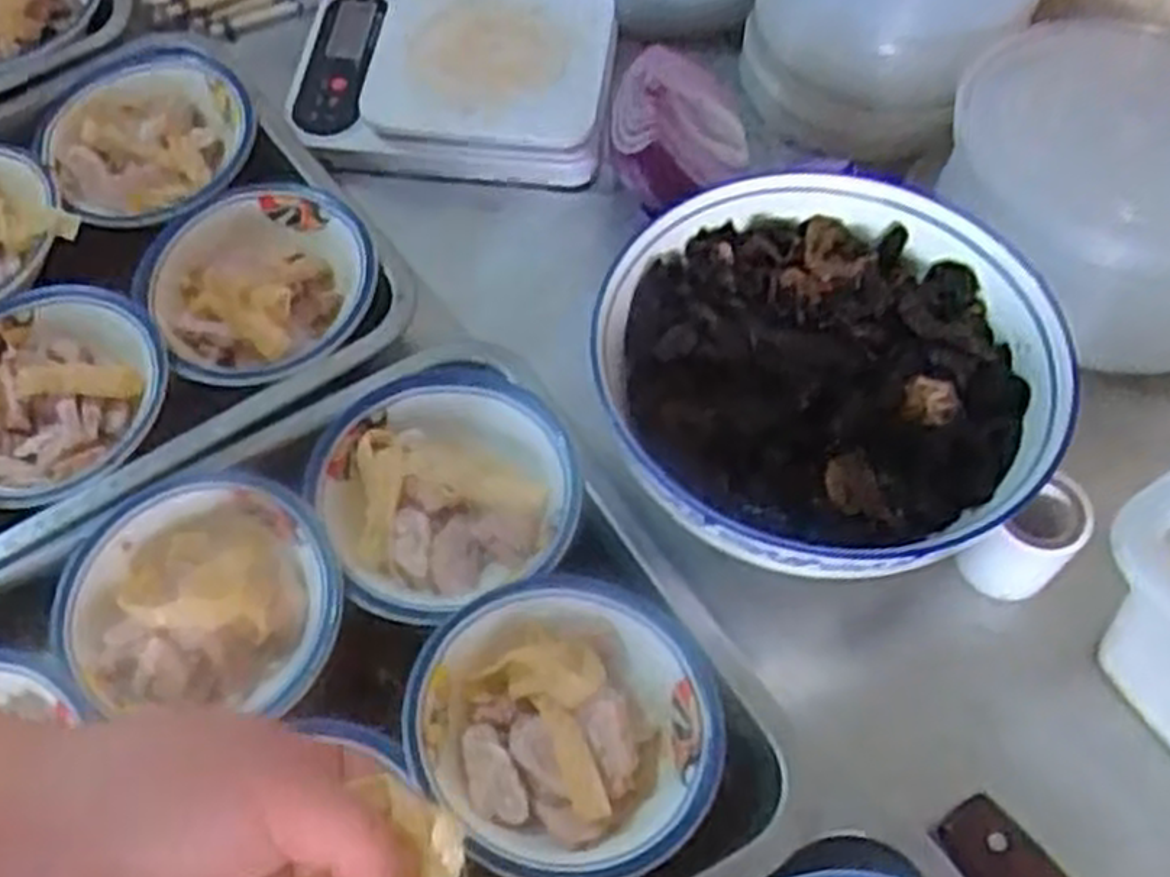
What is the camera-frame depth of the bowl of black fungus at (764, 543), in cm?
53.8
